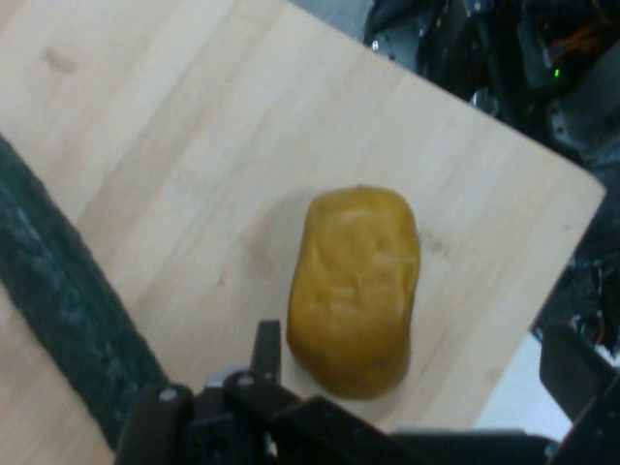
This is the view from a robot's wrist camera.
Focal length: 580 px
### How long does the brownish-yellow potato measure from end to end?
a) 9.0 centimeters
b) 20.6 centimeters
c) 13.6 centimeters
a

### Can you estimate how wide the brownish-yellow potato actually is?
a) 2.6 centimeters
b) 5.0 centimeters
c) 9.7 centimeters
b

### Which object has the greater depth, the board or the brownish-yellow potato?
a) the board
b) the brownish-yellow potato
a

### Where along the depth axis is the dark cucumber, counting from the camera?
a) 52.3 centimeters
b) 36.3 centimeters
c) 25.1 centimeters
c

